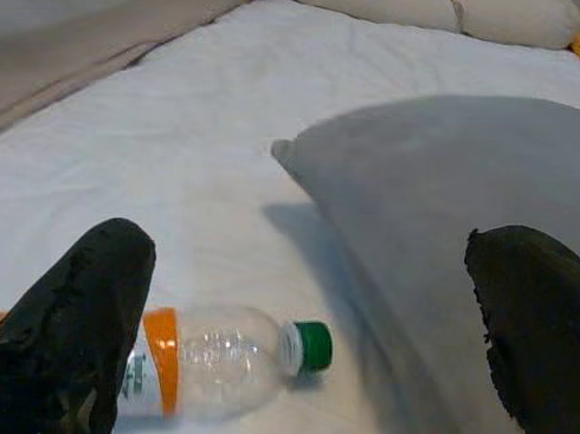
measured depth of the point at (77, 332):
64mm
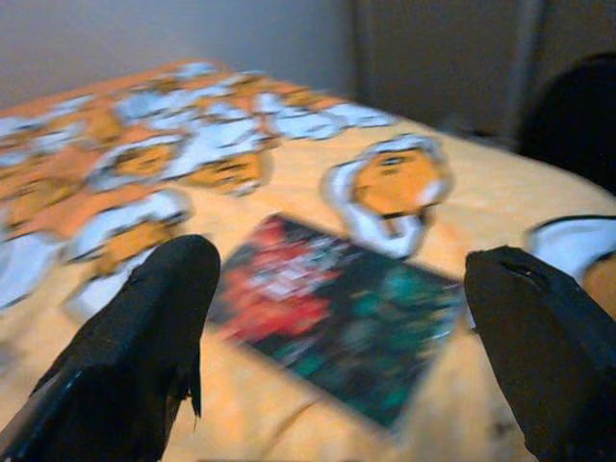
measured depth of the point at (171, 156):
542mm
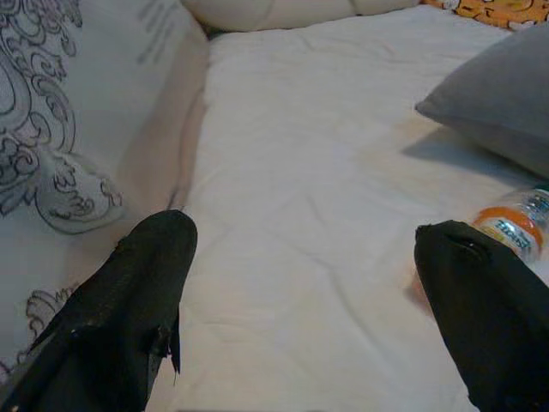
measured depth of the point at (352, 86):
630mm
